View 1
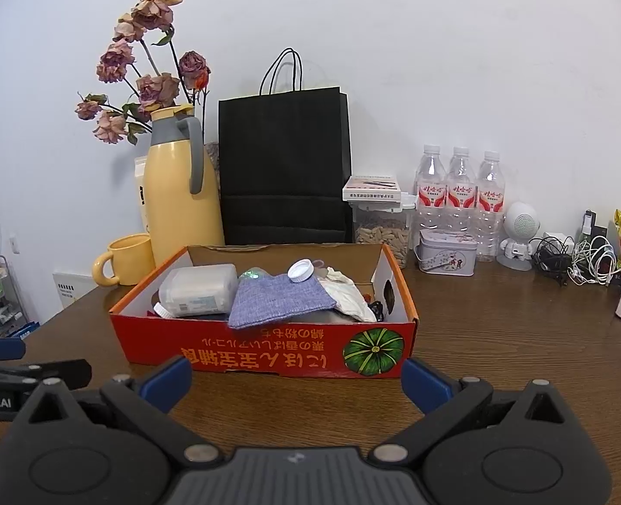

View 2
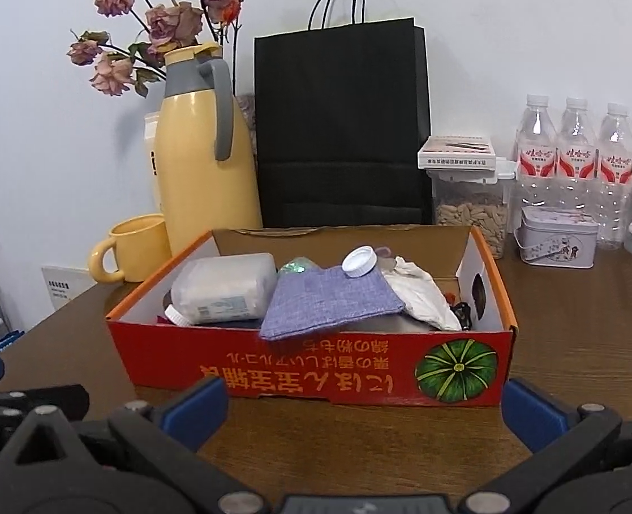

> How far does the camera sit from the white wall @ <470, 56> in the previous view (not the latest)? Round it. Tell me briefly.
Roughly 20 in from the viewpoint.
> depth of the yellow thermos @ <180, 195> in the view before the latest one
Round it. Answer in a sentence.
Its depth is about 20 in.
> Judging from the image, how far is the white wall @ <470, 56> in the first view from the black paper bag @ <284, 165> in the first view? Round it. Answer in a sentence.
It comes to 18 in.
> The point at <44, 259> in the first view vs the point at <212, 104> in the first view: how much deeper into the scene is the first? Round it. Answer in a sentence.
The point at <44, 259> in the first view is 15 in farther back.
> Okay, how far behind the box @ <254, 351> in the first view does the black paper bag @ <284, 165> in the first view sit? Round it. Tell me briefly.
Around 11 in, I think.
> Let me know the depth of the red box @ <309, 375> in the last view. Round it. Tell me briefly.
Depth: 12 in.
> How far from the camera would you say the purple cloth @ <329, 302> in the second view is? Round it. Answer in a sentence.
I'd say 12 in.
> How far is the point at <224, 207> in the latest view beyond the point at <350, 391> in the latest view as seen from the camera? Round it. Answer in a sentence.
The point at <224, 207> in the latest view sits 9 in further back.
